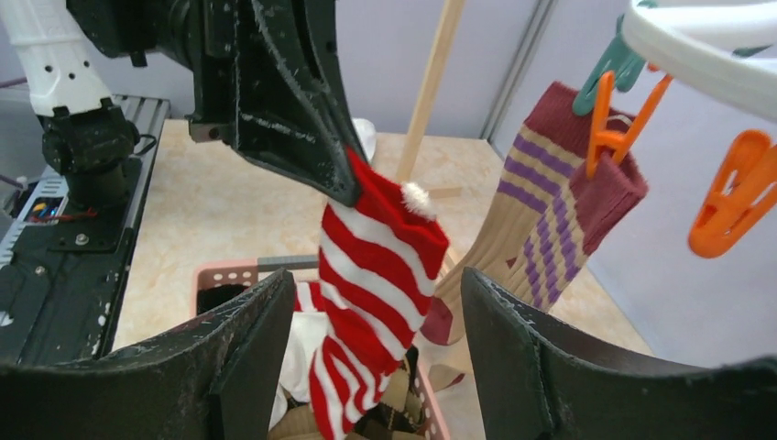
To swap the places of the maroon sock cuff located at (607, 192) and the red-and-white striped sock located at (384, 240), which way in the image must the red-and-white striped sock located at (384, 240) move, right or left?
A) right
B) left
A) right

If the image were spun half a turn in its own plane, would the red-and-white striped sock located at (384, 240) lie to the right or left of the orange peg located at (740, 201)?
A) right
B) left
A) right

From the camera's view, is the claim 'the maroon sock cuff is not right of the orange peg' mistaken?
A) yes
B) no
B) no

